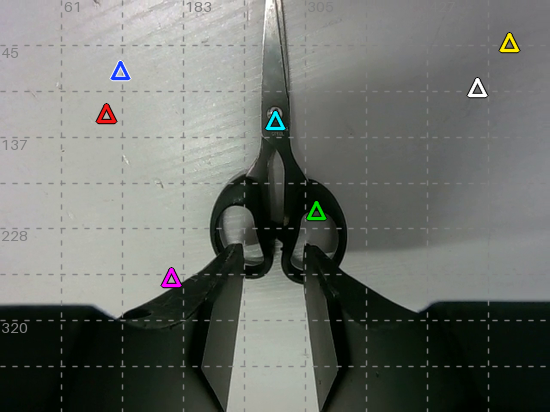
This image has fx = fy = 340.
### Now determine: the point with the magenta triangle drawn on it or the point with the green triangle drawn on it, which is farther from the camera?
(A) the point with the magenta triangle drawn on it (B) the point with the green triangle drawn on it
(A) the point with the magenta triangle drawn on it

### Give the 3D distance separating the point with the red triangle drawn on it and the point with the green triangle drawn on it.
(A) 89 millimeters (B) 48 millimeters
(A) 89 millimeters

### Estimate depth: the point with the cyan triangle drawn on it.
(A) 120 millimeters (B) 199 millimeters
(A) 120 millimeters

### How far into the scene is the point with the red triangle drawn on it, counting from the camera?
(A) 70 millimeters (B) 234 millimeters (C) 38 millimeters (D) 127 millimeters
(D) 127 millimeters

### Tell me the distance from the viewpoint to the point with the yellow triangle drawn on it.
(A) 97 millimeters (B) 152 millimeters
(A) 97 millimeters

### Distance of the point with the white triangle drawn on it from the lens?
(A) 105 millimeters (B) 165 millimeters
(A) 105 millimeters

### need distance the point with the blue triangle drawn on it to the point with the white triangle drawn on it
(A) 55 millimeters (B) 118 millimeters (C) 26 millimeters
(B) 118 millimeters

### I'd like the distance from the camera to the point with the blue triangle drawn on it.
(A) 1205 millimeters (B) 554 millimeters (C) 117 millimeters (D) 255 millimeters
(C) 117 millimeters

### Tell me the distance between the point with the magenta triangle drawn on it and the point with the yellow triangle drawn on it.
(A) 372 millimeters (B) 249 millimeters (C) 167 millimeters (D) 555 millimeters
(C) 167 millimeters

